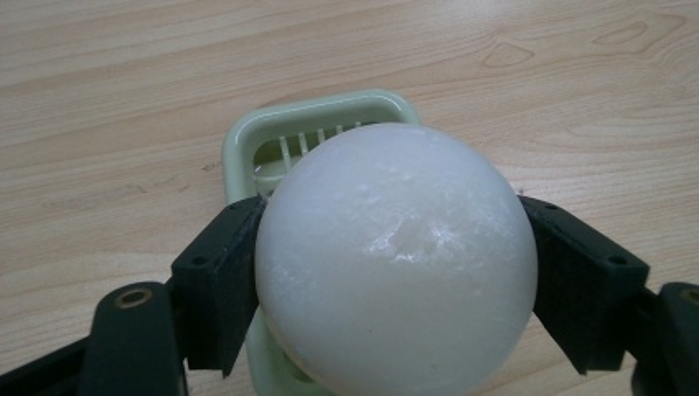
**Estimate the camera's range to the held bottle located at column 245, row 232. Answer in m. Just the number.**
Not in view.

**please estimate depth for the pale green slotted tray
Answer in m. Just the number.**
0.162

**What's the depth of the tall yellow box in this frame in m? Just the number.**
Can't see any tall yellow box.

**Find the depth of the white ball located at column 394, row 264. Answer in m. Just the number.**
0.071

